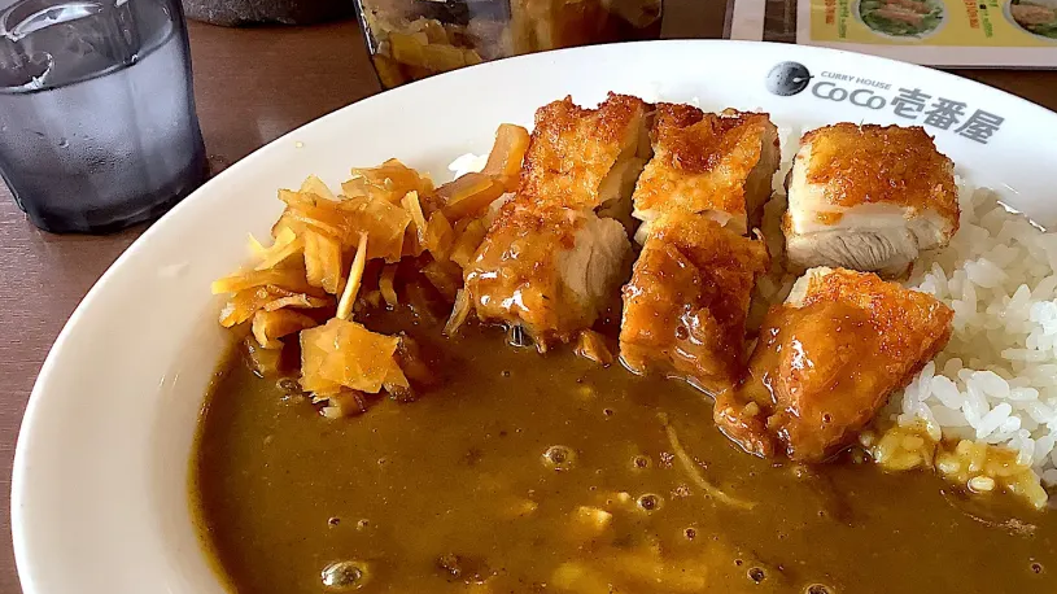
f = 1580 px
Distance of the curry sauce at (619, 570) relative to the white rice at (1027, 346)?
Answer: Approx. 10.8 centimetres.
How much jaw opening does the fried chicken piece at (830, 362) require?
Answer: Approx. 3.0 centimetres.
